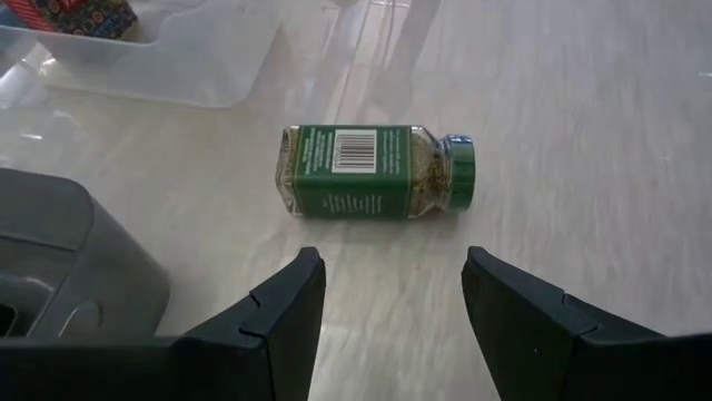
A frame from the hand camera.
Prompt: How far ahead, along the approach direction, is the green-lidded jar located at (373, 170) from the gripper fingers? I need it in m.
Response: I'd say 0.089 m.

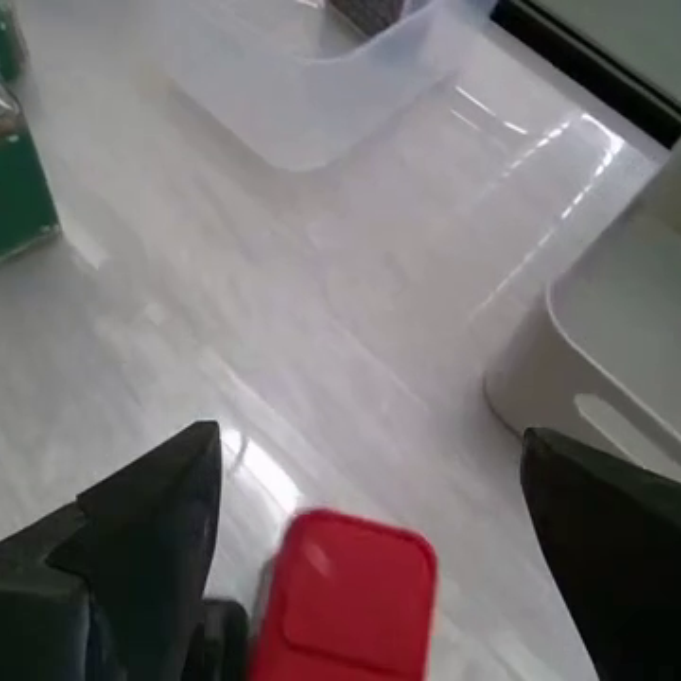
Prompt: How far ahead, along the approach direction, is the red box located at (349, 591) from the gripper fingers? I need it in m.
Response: I'd say 0.038 m.

